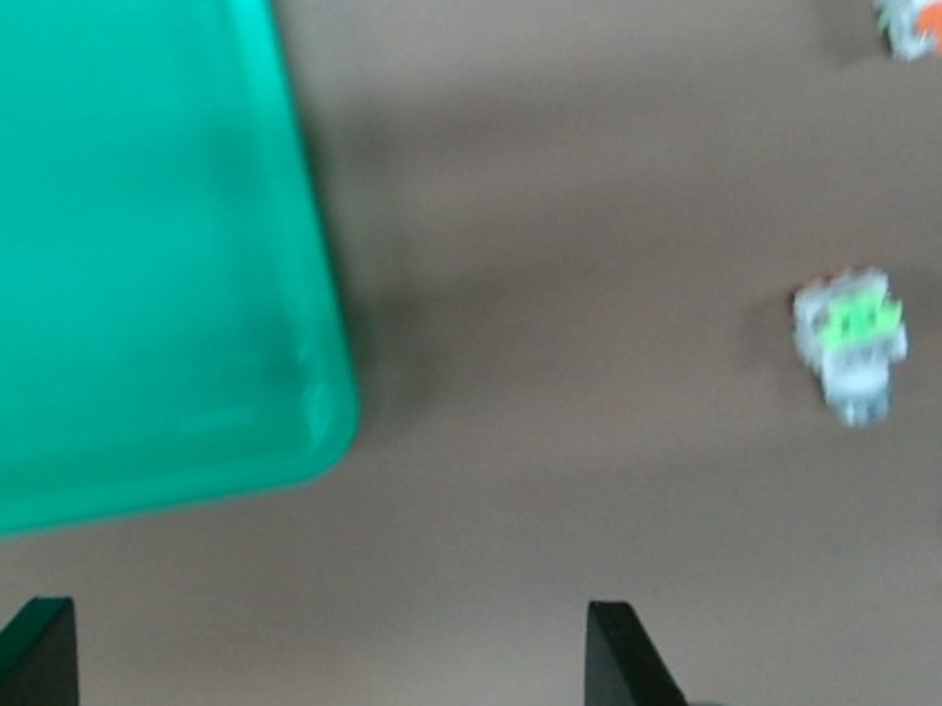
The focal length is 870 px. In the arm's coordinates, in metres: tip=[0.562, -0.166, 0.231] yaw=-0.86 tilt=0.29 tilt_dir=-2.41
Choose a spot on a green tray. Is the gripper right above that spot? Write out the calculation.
Green tray: at (3, 282)
Going straight down, the gripper lands at: (359, 241)
Error right in the picture: about -0.158 m
Error up in the picture: about -0.015 m
Picture right, in the arm's axes = (cos(yaw), sin(yaw)) = (cos(-0.86), sin(-0.86)) = (0.652, -0.758)
Picture up, in the arm's axes = (-sin(yaw), cos(yaw)) = (0.758, 0.652)
Move = error right * picture right + error up * picture up = -0.158 * (0.652, -0.758) + (-0.015) * (0.758, 0.652) = (-0.114, 0.110) m
New position = tip + move = (0.562, -0.166) + (-0.114, 0.110) = (0.448, -0.056) m
Length of the move = sqrt((-0.114)^2 + 0.110^2) = 0.158 m
Lined up (within 0.02 m)? 0.158 >= 0.02, so no
